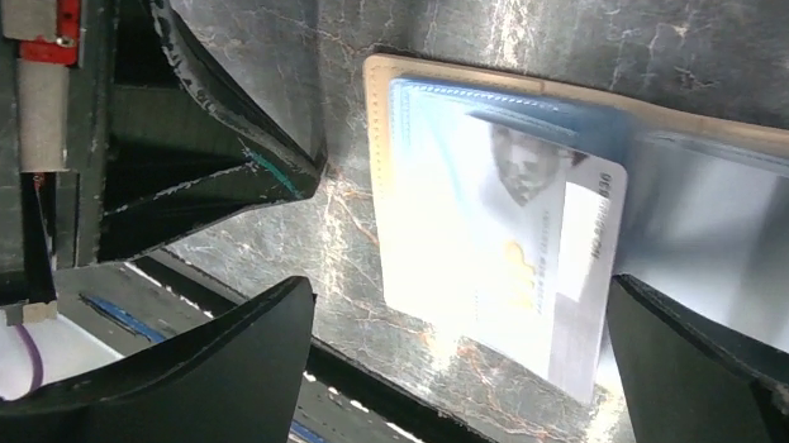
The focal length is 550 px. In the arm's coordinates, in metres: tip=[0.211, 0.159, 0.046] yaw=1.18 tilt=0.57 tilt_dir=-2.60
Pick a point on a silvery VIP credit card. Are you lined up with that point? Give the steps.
Silvery VIP credit card: at (499, 212)
Spot straight below the gripper: (506, 232)
Offset right in the image ≈ -0.003 m
Offset up in the image ≈ 0.007 m
Image right, in the arm's axes = (cos(yaw), sin(yaw)) = (cos(1.18), sin(1.18)) = (0.381, 0.925)
Image up, in the arm's axes = (-sin(yaw), cos(yaw)) = (-0.925, 0.381)
Move = offset right × image right + offset up × image up = -0.003 × (0.381, 0.925) + 0.007 × (-0.925, 0.381) = (-0.008, 0.000) m
Goal = tip + move = (0.211, 0.159) + (-0.008, 0.000) = (0.203, 0.159) m
Length of the move = √((-0.008)² + 0.000²) = 0.008 m
Lined up (within 0.02 m)? 0.008 < 0.02, so yes
